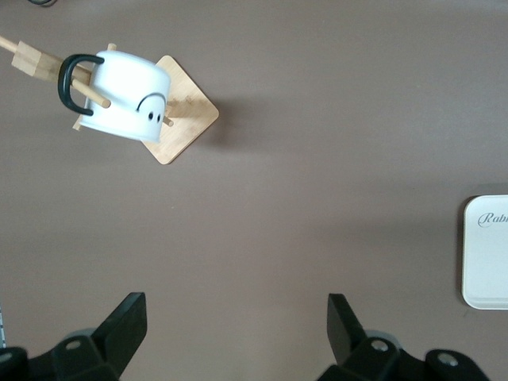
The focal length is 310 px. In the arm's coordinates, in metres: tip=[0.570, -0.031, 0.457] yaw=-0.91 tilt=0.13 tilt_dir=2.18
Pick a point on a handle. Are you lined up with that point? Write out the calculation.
Handle: at (73, 59)
Spot straight below the gripper: (280, 205)
Error right in the image ≈ -0.180 m
Error up in the image ≈ 0.183 m
Image right, in the arm's axes = (cos(yaw), sin(yaw)) = (cos(-0.91), sin(-0.91)) = (0.614, -0.790)
Image up, in the arm's axes = (-sin(yaw), cos(yaw)) = (0.790, 0.614)
Move = error right × image right + error up × image up = -0.180 × (0.614, -0.790) + 0.183 × (0.790, 0.614) = (0.034, 0.255) m
New position = tip + move = (0.570, -0.031) + (0.034, 0.255) = (0.604, 0.224) m
Distance to move = √(0.034² + 0.255²) = 0.257 m
Lined up (within 0.02 m)? 0.257 ≥ 0.02, so no
